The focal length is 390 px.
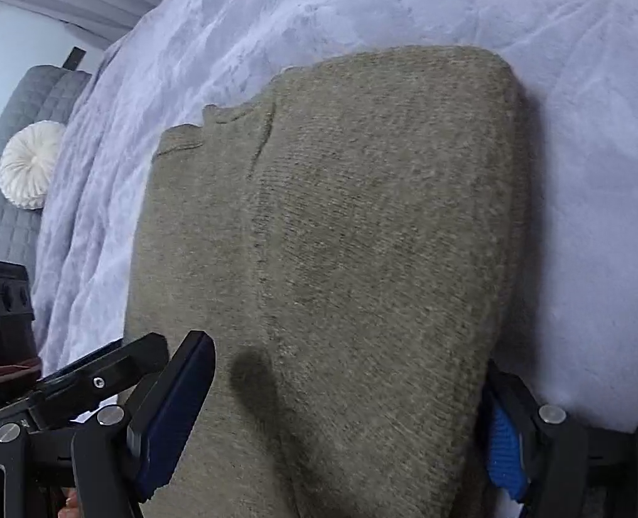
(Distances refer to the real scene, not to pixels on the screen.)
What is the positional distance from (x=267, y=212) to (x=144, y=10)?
2195 millimetres

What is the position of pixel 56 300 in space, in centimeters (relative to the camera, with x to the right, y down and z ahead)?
(-61.4, 10.5, 75.0)

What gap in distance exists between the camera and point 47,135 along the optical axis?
1.186 metres

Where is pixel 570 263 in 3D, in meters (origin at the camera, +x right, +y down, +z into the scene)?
(0.066, 0.002, 0.086)

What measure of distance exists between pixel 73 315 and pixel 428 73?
2.562 feet

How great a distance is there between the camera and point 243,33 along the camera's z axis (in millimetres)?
271

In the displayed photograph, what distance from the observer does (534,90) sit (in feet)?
0.326

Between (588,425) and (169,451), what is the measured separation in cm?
10.1

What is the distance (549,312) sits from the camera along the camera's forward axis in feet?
0.289

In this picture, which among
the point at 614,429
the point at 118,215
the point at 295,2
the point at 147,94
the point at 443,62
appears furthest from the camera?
the point at 147,94

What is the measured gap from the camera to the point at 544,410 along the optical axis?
0.234ft

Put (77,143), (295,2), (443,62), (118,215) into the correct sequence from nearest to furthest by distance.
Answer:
1. (443,62)
2. (295,2)
3. (118,215)
4. (77,143)

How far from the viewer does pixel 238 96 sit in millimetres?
244

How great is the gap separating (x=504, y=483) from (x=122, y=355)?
0.503 feet

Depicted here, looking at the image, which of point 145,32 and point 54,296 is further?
point 145,32

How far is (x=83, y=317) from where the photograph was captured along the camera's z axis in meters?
0.583

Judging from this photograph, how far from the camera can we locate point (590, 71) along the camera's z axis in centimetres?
8.3

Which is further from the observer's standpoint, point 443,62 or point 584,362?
point 443,62

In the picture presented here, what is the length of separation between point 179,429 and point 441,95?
11.3 centimetres

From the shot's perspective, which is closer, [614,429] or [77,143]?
[614,429]

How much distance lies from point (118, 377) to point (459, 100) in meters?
0.169

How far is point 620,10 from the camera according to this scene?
7.1 centimetres

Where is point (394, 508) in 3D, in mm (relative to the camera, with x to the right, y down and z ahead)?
(18, 63, 81)
